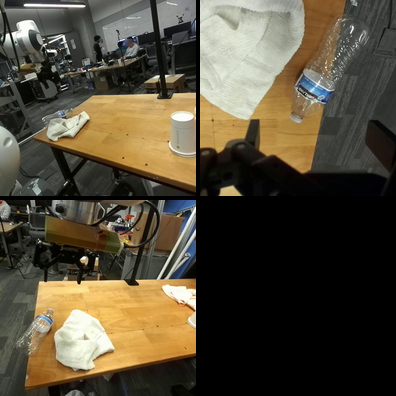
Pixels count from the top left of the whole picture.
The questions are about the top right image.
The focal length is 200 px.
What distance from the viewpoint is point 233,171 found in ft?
0.359

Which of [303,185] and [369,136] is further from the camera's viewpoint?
[369,136]

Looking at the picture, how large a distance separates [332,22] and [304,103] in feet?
0.499

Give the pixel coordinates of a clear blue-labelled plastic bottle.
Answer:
(314, 86)

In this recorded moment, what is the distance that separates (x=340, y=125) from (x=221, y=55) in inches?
61.27

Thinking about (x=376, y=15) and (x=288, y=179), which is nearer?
(x=288, y=179)

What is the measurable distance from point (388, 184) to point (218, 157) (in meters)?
0.083

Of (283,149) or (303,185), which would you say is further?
(283,149)

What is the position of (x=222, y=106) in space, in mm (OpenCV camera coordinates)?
(-136, 15, 348)

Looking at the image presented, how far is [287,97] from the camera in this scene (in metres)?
0.406

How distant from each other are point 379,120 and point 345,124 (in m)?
0.310

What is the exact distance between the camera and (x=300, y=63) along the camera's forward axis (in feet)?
1.245

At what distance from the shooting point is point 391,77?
1.639 m

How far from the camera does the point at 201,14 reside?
0.948ft

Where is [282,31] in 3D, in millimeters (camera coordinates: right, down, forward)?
(-24, -102, 308)

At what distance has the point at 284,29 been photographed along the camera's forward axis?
0.307 m

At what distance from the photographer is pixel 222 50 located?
31.2 centimetres

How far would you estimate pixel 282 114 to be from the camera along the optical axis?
16.58 inches
